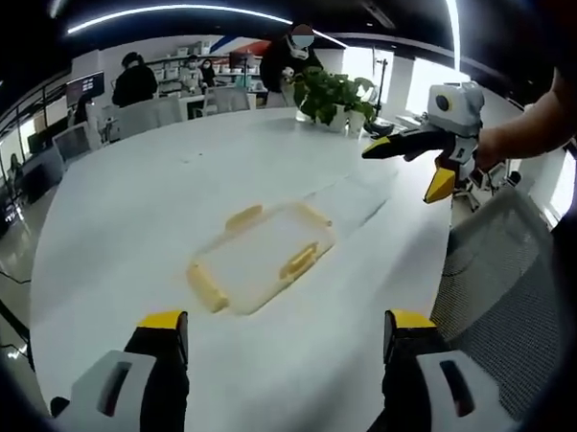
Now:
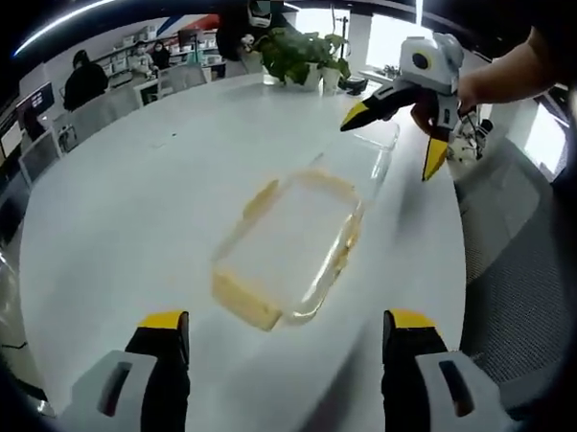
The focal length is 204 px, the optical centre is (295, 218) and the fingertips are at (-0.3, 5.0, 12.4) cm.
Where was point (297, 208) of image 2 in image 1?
[273, 232]
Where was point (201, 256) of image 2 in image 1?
[185, 253]
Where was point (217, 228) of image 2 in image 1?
[205, 234]
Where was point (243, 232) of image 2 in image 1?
[223, 241]
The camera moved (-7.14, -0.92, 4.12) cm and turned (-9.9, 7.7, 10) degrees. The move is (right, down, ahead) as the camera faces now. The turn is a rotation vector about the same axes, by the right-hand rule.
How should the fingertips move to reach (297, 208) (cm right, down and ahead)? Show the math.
Same point in image 1: (273, 232)
Lens distortion: small
Corrected for the turn = (273, 232) rotated by (9.9, -7.7, -10) degrees = (244, 203)
Parallax in x = 244 − 297 = -53 px
Pixels from centre = 244 − 295 = -51 px
Depth = (focal length × move right − pixels from centre × move ahead) ÷ parallax = (204 × (-7.14) − (-51) × 4.12) ÷ (-53) = (-1456.56 − (-210.12)) ÷ (-53) = -1246.44 ÷ (-53) = 23.5 cm
Right of the camera = (x − centre x) × depth ÷ focal length = (297 − 295) × 23.5 ÷ 204 = 0.2 cm
Down from the camera = (y − centre y) × depth ÷ focal length = (208 − 218) × 23.5 ÷ 204 = -1.2 cm
From the fingertips = (right, down, depth) − fingertips = (0.2, -1.2, 23.5) − (-0.3, 5.0, 12.4) = (0.5, -6.2, 11.1) cm
Between the fingers? no
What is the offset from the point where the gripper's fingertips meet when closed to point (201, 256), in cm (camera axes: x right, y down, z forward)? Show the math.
Same point in image 1: (185, 253)
Lens distortion: too large to triangulate
Depth by eye ≈ 18.5 cm
Right of the camera ≈ -9.3 cm
Down from the camera ≈ 3.7 cm
From the fingertips = (right, down, depth) − fingertips = (-9.3, 3.7, 18.5) − (-0.3, 5.0, 12.4) = (-9.0, -1.3, 6.1) cm
Between the fingers? no
